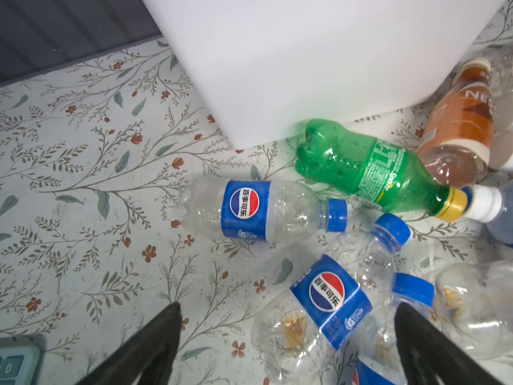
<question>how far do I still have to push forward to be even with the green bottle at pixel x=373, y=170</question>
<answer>11.7 cm</answer>
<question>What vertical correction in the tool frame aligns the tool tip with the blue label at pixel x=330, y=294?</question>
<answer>4.8 cm down</answer>
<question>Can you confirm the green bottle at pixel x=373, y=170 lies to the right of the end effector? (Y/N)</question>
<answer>Y</answer>
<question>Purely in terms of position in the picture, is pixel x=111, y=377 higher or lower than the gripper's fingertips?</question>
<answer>lower</answer>
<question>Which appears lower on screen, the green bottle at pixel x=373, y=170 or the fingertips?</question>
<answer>the fingertips</answer>
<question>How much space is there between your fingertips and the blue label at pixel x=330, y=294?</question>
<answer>7.7 cm</answer>
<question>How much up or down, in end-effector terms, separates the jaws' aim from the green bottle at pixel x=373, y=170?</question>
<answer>1.8 cm up</answer>
